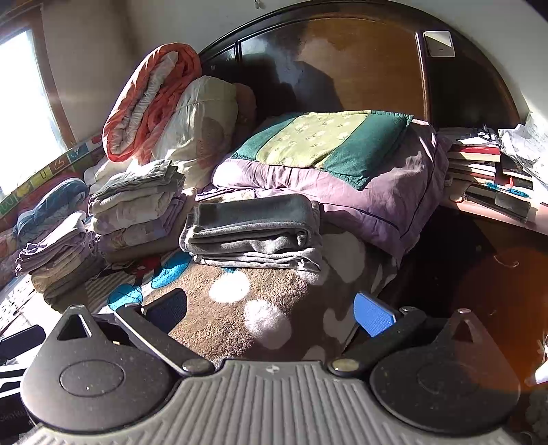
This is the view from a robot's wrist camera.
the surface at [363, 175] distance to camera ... 45.5 cm
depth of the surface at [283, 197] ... 46.9 cm
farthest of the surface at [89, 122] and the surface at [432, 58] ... The surface at [89, 122]
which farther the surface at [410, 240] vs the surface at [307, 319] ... The surface at [410, 240]
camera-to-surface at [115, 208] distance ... 50.9 cm
